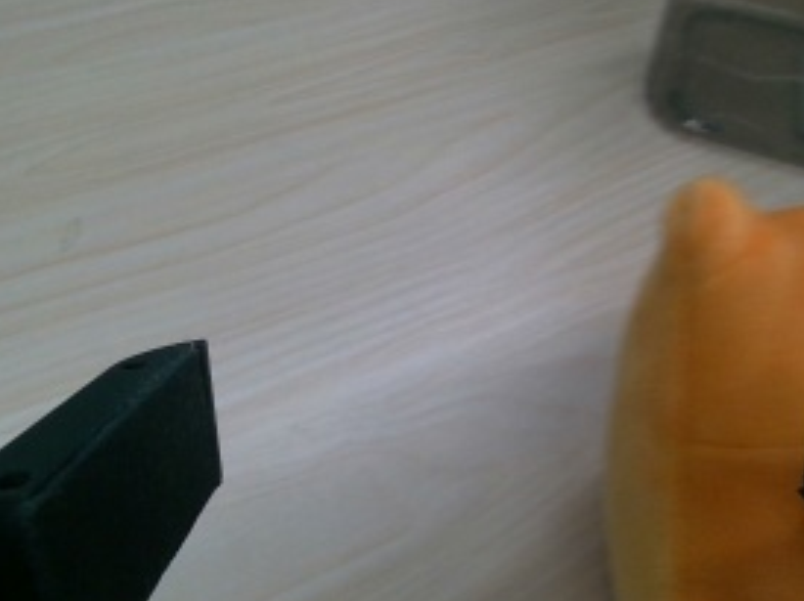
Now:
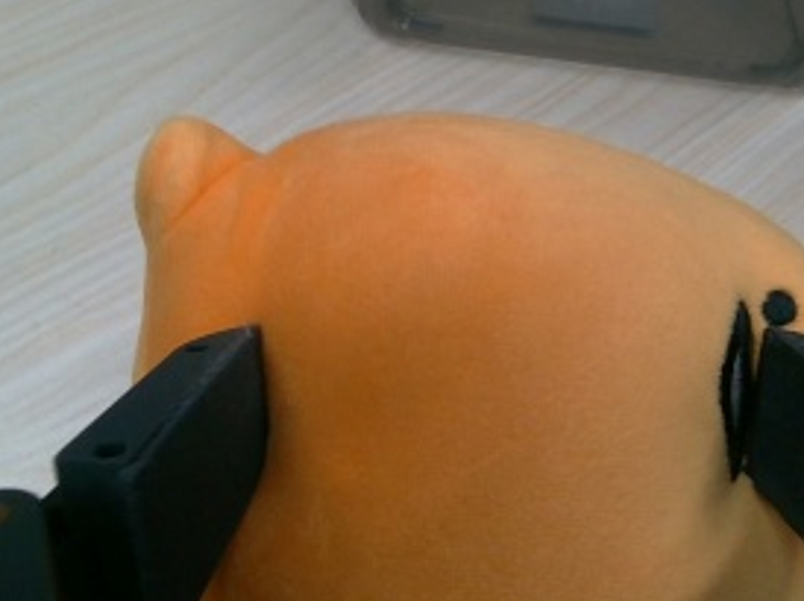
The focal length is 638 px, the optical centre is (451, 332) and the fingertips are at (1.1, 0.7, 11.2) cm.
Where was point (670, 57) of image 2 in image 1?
out of view
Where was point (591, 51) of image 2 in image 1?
out of view
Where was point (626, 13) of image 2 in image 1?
out of view
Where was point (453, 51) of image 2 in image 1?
[731, 151]
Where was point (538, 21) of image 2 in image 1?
out of view
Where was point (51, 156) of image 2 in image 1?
[393, 185]
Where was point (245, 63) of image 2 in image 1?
[551, 133]
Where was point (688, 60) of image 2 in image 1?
out of view
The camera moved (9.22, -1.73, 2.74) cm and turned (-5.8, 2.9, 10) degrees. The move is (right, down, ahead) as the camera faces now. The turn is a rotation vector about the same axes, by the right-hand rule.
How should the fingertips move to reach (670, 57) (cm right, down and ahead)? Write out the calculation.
In image 1: out of view, so can't triangulate
Depth by eye ≈ 24.4 cm
Right of the camera ≈ 8.4 cm
Down from the camera ≈ -10.7 cm
From the fingertips = (right, down, depth) - fingertips = (8.4, -10.7, 24.4) - (1.1, 0.7, 11.2) = (7.3, -11.4, 13.2) cm
Between the fingers? no
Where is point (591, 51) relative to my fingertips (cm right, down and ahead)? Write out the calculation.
In image 1: out of view, so can't triangulate
Depth by eye ≈ 24.7 cm
Right of the camera = (x - centre x) · depth / focal length = (591 - 451) · 24.7 / 638 = 5.4 cm
Down from the camera = (y - centre y) · depth / focal length = (51 - 332) · 24.7 / 638 = -10.9 cm
From the fingertips = (right, down, depth) - fingertips = (5.4, -10.9, 24.7) - (1.1, 0.7, 11.2) = (4.3, -11.6, 13.5) cm
Between the fingers? no
